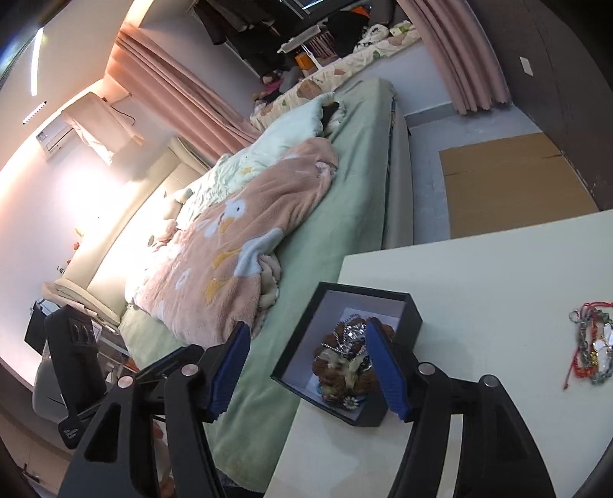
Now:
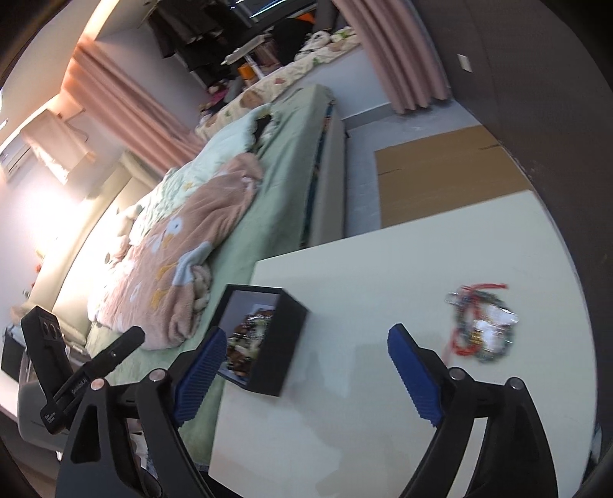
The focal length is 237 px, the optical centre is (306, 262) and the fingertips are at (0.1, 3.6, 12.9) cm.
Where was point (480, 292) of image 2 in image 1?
[596, 311]
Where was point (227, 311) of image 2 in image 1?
[316, 315]
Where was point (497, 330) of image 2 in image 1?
[608, 351]
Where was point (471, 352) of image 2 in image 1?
[588, 374]
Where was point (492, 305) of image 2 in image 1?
[606, 324]
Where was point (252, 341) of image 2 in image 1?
[348, 357]
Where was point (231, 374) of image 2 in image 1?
[313, 393]
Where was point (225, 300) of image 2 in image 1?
[317, 301]
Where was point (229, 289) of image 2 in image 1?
[322, 287]
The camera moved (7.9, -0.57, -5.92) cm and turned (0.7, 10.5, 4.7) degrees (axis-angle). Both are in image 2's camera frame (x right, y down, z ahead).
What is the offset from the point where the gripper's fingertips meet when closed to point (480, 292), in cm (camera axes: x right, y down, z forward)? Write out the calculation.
Match in image 1: (596, 311)
Lens distortion: too large to triangulate
Estimated depth ≈ 18.1 cm
Right of the camera ≈ 16.7 cm
Down from the camera ≈ 2.9 cm
Offset = (right, down, depth) − fingertips = (16.7, 2.9, 18.1) − (0.1, 3.6, 12.9) = (16.6, -0.7, 5.2) cm
Between the fingers? no
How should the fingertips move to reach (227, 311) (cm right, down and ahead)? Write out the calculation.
Match in image 1: (316, 315)
Lens distortion: too large to triangulate
Estimated depth ≈ 31.0 cm
Right of the camera ≈ -11.0 cm
Down from the camera ≈ 6.8 cm
Offset = (right, down, depth) − fingertips = (-11.0, 6.8, 31.0) − (0.1, 3.6, 12.9) = (-11.1, 3.2, 18.1) cm
Between the fingers? no
